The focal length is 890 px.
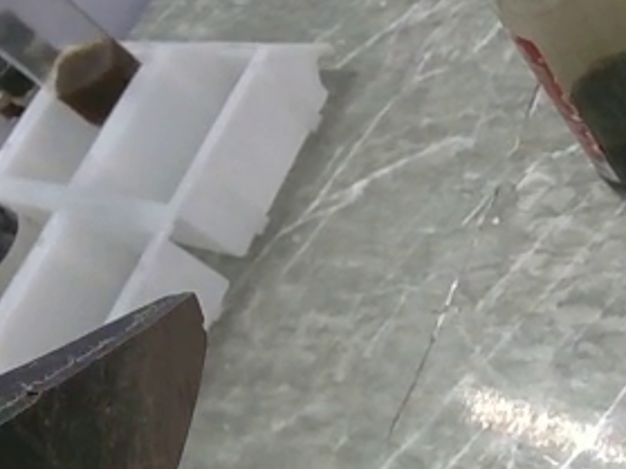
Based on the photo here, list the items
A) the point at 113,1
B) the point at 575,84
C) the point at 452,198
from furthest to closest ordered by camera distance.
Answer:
1. the point at 113,1
2. the point at 452,198
3. the point at 575,84

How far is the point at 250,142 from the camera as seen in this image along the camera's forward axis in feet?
2.090

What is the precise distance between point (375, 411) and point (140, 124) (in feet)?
1.000

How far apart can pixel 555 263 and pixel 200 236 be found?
0.247 meters

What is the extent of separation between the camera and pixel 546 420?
1.488 feet

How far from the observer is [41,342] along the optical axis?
67.0 cm

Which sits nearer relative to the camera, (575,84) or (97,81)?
(575,84)

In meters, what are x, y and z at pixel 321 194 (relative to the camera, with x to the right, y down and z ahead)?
(0.008, -0.029, 0.645)

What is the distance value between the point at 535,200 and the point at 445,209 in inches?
2.51

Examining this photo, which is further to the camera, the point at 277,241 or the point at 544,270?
the point at 277,241

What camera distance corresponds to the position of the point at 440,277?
1.780 feet

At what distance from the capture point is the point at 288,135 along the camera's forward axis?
665mm

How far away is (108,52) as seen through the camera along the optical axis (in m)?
0.733

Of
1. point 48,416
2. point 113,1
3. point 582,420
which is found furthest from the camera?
point 113,1

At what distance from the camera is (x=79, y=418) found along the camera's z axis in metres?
0.112

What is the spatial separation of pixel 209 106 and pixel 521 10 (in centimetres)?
40.6

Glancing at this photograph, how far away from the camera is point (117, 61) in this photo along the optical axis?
2.423 feet

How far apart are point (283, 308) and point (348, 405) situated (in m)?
0.098

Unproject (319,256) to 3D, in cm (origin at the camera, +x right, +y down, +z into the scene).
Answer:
(0.6, 1.5, 61.4)

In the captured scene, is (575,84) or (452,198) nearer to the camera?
(575,84)

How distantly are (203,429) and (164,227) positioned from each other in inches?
5.28

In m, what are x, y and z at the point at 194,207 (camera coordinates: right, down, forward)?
(-0.076, -0.018, 0.609)

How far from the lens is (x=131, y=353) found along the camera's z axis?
0.127m
